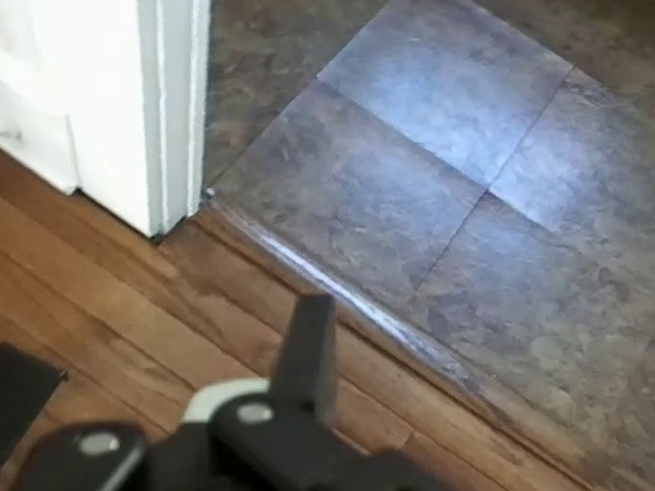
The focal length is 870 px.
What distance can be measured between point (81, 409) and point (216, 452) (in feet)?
2.946

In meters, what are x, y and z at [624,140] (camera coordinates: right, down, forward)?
(0.411, -0.146, 1.168)

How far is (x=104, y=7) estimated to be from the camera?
2.292 ft

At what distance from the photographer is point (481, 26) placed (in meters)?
1.221

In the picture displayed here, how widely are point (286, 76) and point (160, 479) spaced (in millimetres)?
1052

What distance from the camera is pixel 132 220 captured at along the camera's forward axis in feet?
3.389

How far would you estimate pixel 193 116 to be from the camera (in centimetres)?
87.1

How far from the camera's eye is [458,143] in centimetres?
112.9

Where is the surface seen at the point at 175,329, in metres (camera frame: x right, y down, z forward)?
(-0.170, 0.095, 1.010)

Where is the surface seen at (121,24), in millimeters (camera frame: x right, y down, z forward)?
(-161, -175, 701)

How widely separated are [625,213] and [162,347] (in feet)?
1.997

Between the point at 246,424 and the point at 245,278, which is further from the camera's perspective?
the point at 245,278

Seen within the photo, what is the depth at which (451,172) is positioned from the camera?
1109mm

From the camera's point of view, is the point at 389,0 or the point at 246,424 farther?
the point at 389,0

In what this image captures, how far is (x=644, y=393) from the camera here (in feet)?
3.336

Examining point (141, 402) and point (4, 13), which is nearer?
point (4, 13)

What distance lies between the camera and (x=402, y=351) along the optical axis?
1006mm

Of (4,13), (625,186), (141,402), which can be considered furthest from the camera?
(625,186)

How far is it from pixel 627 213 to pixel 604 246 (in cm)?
6.4

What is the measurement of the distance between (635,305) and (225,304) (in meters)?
0.504

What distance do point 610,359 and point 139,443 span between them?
0.994 meters

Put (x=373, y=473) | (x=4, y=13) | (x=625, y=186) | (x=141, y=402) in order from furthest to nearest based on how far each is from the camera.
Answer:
(x=625, y=186), (x=141, y=402), (x=4, y=13), (x=373, y=473)

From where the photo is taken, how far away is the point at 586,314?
105.0cm
